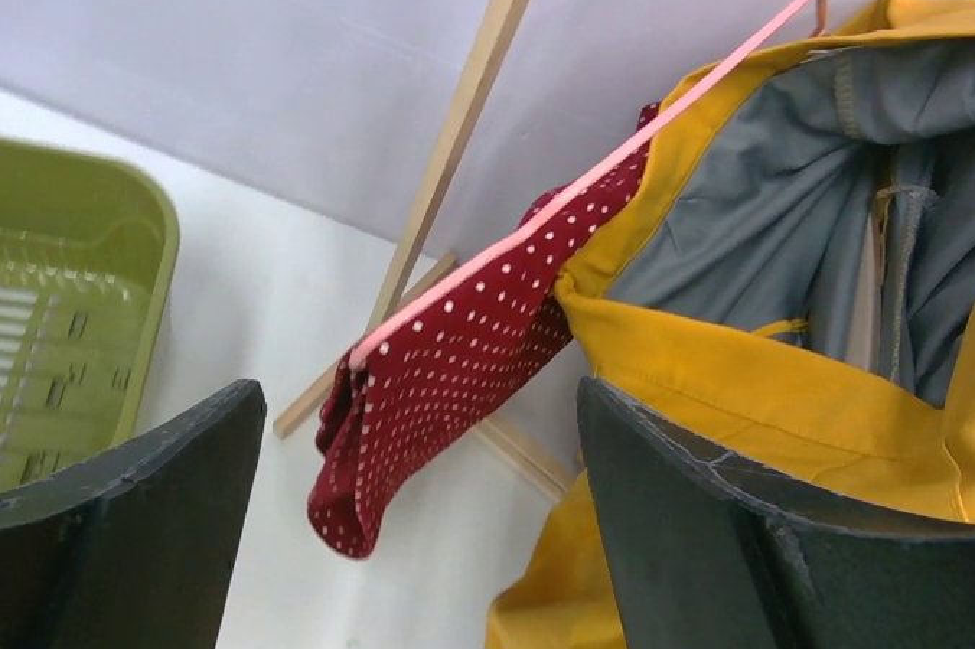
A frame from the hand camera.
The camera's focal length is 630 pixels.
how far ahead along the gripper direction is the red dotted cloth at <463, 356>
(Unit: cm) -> 8.1 centimetres along the approach axis.
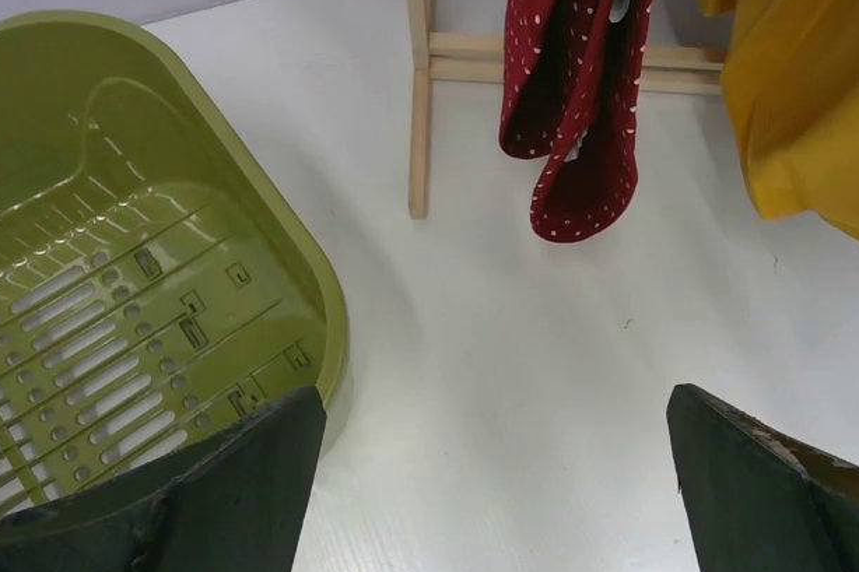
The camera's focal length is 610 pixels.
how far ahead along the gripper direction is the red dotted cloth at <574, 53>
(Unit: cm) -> 16.4 centimetres along the approach axis.
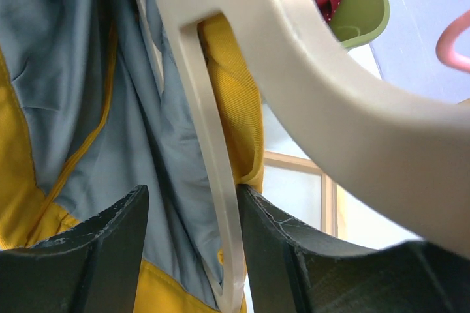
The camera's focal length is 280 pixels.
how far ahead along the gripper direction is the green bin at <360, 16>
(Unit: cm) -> 31.7 centimetres along the approach axis.
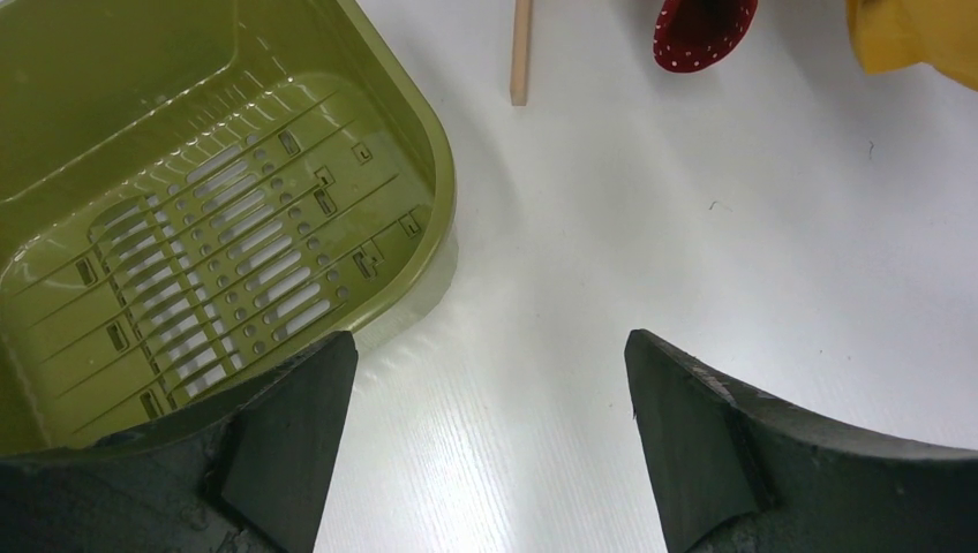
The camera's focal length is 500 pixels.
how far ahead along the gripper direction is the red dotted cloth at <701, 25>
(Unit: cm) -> 25.7 centimetres along the approach axis.
